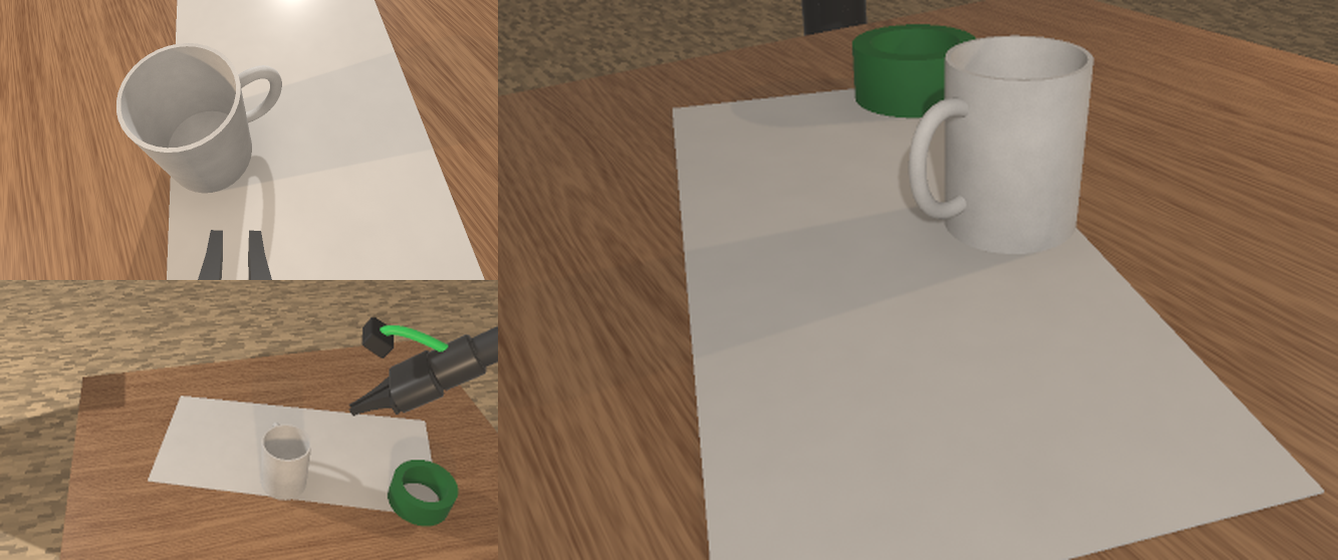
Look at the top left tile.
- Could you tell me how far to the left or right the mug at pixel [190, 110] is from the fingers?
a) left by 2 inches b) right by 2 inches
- a
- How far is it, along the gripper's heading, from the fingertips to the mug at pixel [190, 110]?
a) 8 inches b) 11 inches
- a
